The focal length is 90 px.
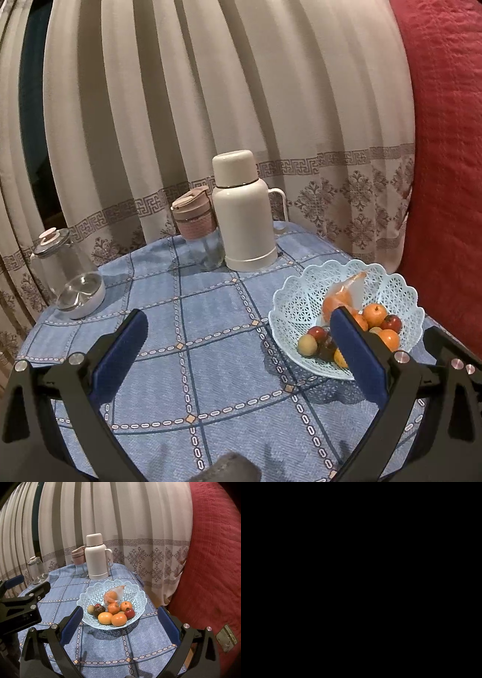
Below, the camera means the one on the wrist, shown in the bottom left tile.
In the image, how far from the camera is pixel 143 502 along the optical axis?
0.518 meters

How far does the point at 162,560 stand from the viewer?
713 millimetres

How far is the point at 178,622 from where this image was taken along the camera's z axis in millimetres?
68

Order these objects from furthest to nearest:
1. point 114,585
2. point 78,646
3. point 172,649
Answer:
point 114,585
point 78,646
point 172,649

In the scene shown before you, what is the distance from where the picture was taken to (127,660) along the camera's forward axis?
15.2 centimetres

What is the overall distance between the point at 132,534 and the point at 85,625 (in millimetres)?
608

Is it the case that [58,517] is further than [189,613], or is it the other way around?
[189,613]

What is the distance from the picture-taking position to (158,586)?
83.3 centimetres

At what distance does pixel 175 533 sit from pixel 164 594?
2.132 ft

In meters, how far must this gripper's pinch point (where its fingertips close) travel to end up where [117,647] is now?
0.141

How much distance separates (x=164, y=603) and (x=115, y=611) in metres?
0.941

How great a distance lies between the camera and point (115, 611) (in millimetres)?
262

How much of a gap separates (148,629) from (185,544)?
3.019 feet

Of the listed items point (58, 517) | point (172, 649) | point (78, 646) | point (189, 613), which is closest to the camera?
point (172, 649)

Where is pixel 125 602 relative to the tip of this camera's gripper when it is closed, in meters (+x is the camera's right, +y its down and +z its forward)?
(0.017, 0.032, 0.155)

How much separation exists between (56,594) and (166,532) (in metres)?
0.889

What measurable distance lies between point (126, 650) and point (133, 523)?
0.686 m

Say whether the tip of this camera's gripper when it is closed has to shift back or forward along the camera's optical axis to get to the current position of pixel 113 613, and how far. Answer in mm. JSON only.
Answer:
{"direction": "forward", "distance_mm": 132}

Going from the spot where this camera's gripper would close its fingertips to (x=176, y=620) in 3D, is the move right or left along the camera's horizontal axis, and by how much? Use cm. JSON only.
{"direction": "right", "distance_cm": 5.4}

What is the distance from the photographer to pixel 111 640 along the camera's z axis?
205mm

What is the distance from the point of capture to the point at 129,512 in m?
0.523

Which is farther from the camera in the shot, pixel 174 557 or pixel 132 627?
pixel 174 557

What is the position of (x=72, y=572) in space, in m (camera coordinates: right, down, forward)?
(-0.332, -0.054, 0.589)

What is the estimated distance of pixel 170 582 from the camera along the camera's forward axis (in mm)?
863

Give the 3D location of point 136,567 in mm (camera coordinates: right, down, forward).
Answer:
(127, -97, 691)

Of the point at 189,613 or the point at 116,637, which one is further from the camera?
the point at 189,613

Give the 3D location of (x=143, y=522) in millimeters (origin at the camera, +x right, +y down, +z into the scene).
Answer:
(189, -453, 603)
